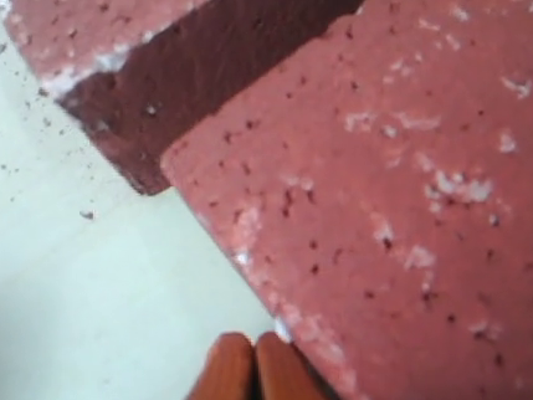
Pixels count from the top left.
Q: Would the brick at (x=142, y=40) remain out ahead of the end effector after it moves 40 millimeters forward?
A: No
Q: Is the gripper currently to the right of the brick at (x=142, y=40), so that it must move left?
A: Yes
Q: Up or down in my own frame, to aim at the brick at (x=142, y=40)?
A: Up
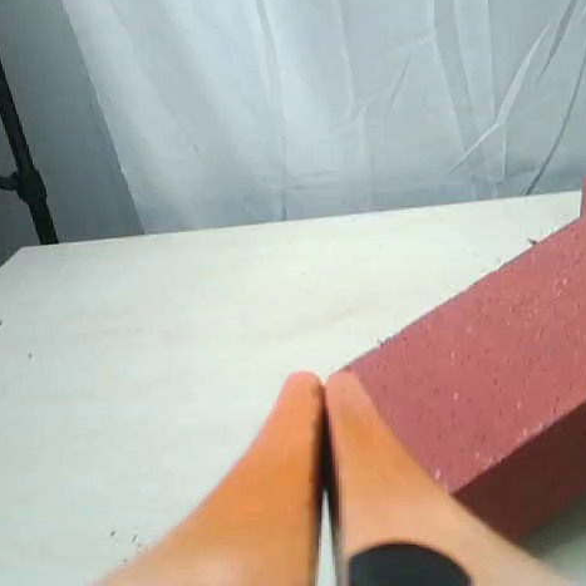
Q: Would the brick at (x=537, y=379) remain out ahead of the end effector after it moves 100 millimeters forward?
A: Yes
Q: Is the gripper currently to the right of the brick at (x=537, y=379), so that it must move left?
A: No
